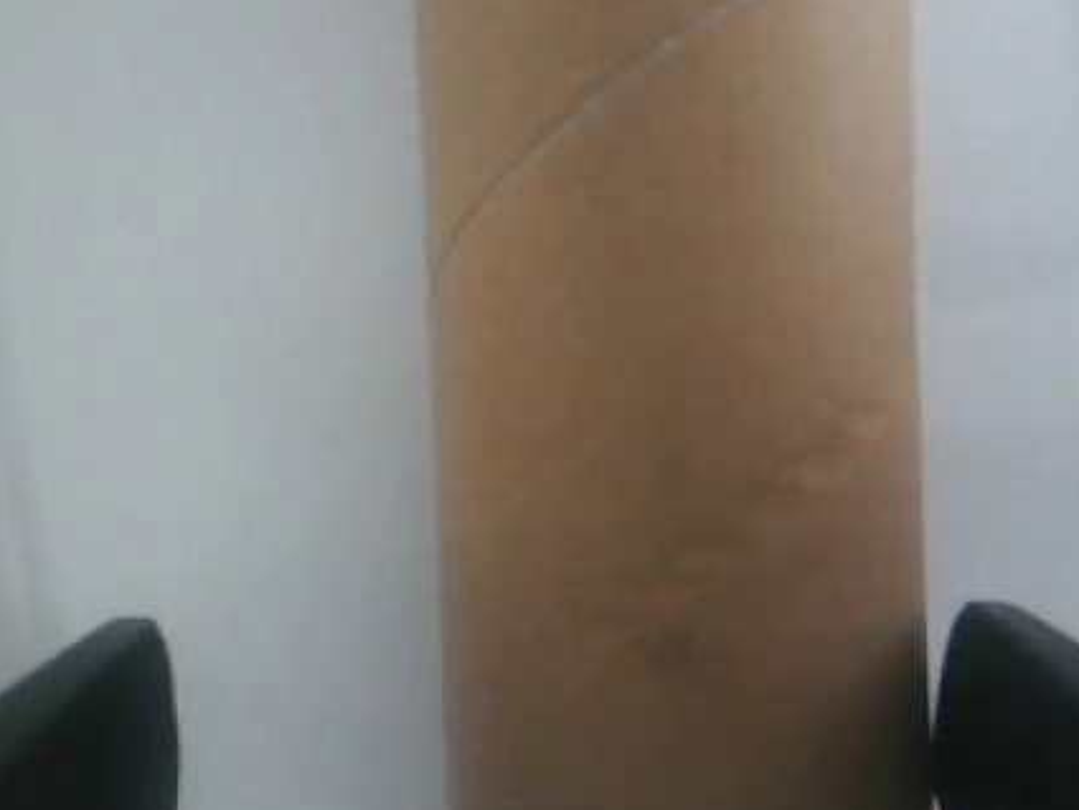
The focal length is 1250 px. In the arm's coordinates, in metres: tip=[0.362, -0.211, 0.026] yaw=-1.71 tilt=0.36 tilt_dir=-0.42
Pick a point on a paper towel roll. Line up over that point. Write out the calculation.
Paper towel roll: pixel (668, 49)
Where the gripper would land: (576, 756)
Offset right in the picture ≈ 0.006 m
Offset up in the picture ≈ 0.063 m
Picture right, in the arm's axes = (cos(yaw), sin(yaw)) = (cos(-1.71), sin(-1.71)) = (-0.139, -0.990)
Picture up, in the arm's axes = (-sin(yaw), cos(yaw)) = (0.990, -0.139)
Move = offset right × picture right + offset up × picture up = 0.006 × (-0.139, -0.990) + 0.063 × (0.990, -0.139) = (0.062, -0.015) m
Goal = tip + move = (0.362, -0.211) + (0.062, -0.015) = (0.424, -0.226) m
Length of the move = √(0.062² + (-0.015)²) = 0.064 m
Lined up before the move (within 0.02 m)? 0.064 ≥ 0.02, so no
